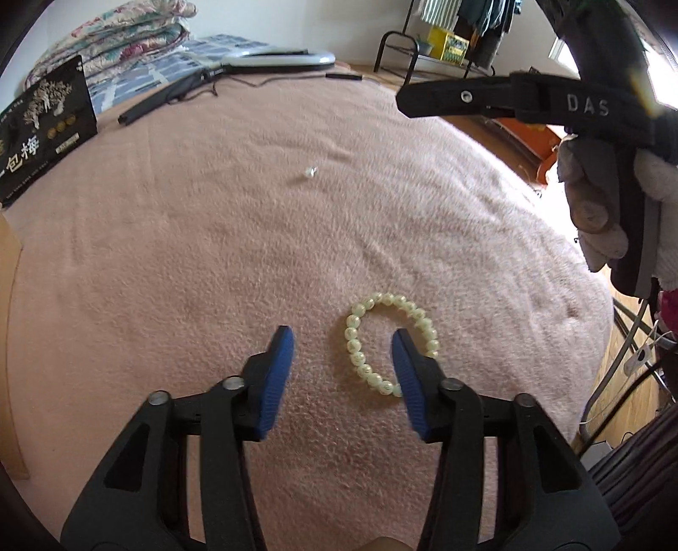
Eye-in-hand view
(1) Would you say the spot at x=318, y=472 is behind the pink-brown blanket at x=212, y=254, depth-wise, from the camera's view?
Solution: no
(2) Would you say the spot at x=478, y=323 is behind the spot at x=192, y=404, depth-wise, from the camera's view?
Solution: yes
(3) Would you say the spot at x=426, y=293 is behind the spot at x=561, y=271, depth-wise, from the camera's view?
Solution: no
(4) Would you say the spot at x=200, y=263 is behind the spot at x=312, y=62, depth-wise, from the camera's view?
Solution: no
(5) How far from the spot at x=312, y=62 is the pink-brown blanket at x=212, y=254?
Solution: about 440 millimetres
